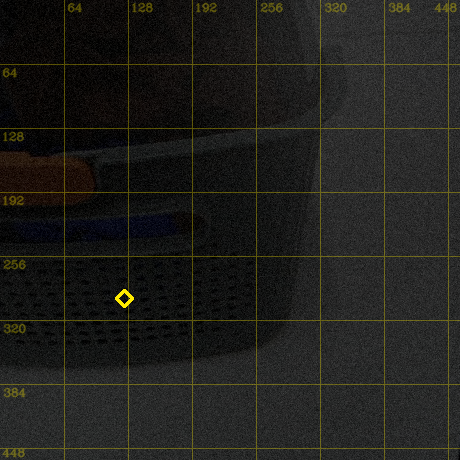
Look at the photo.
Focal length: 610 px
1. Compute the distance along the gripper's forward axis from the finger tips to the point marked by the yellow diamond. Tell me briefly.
Around 21.8 cm forward.
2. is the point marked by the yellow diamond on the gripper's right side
Nope
